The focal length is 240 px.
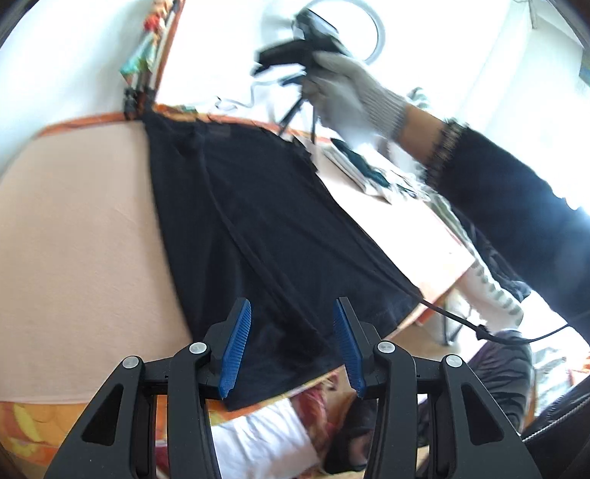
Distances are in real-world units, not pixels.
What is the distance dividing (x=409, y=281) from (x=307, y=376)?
0.788 ft

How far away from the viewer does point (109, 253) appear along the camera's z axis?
18.2 centimetres

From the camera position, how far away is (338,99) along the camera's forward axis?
0.787 feet

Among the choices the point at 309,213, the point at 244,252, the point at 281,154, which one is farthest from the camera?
the point at 281,154

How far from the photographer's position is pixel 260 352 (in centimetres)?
18.0

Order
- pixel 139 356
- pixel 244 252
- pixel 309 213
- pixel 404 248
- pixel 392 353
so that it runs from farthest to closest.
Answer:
pixel 404 248
pixel 309 213
pixel 244 252
pixel 139 356
pixel 392 353

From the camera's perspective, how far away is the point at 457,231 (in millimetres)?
734

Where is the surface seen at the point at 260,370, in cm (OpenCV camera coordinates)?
(-2.8, 10.7, 16.8)

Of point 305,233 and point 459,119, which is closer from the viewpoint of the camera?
point 305,233

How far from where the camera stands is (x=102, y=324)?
13.5cm

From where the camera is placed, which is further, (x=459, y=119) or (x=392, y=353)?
(x=459, y=119)

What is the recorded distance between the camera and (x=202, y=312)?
18.3 centimetres

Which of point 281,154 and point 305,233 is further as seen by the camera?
point 281,154

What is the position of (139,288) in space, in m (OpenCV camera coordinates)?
(-0.142, 0.044, 0.175)

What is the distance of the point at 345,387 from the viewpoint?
54.5 centimetres

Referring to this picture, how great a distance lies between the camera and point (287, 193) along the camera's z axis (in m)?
0.375

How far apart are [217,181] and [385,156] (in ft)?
2.993

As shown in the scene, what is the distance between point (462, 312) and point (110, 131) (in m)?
1.701

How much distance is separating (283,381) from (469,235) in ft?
2.957

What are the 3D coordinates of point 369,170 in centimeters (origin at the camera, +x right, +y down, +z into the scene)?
(18.0, -16.8, 52.9)

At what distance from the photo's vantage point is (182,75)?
16.98 inches

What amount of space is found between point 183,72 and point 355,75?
0.464 metres

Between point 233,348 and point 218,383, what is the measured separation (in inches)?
0.69
